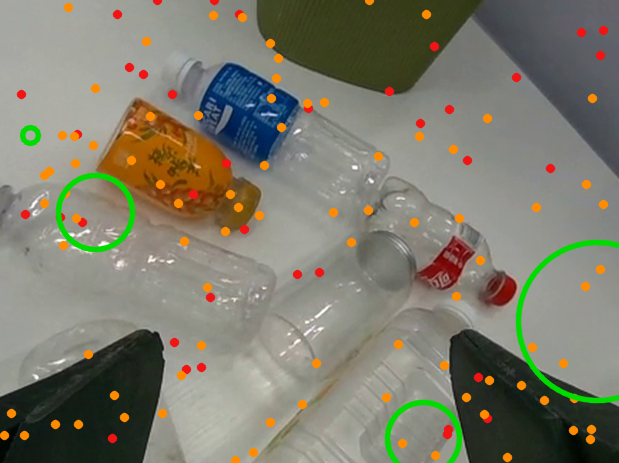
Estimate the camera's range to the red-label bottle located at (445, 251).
Its depth is about 47.7cm.
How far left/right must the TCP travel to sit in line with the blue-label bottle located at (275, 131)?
Best guess: 3.6cm to the left.
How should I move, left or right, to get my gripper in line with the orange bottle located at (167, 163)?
Confirmed: left.
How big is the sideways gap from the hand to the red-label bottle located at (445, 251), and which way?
Close to 10.7cm to the right.
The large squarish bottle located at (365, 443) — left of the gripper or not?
No.
